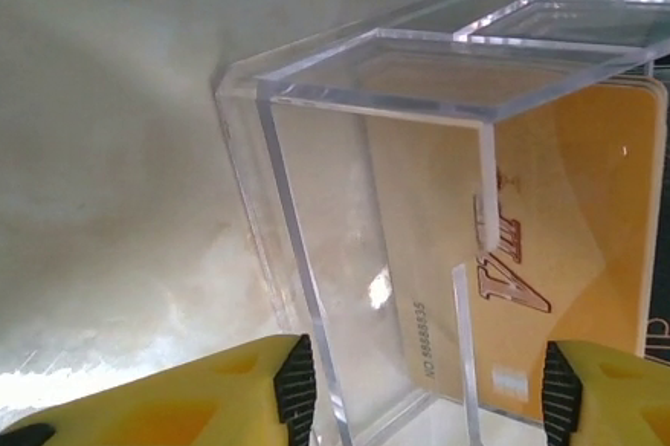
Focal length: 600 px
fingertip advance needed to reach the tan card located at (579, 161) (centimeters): 2
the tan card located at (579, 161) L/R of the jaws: right
